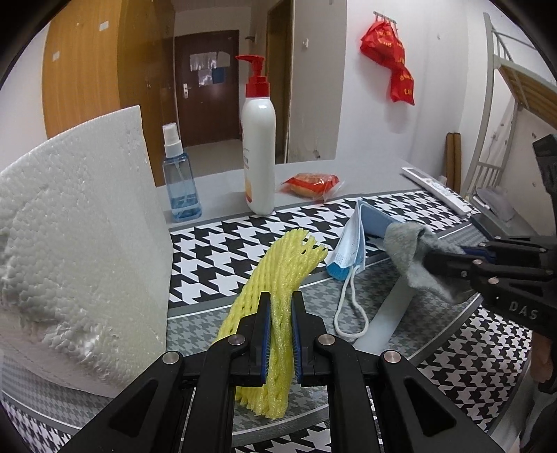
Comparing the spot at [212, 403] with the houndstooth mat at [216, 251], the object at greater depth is the houndstooth mat at [216, 251].
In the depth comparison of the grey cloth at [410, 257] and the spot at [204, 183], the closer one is the grey cloth at [410, 257].
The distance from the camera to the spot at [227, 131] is 326 cm.
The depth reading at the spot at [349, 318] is 17 cm.
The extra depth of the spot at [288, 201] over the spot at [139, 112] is 18 cm.
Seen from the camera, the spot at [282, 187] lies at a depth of 33 cm.
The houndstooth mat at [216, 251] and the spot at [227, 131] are 368 cm apart.
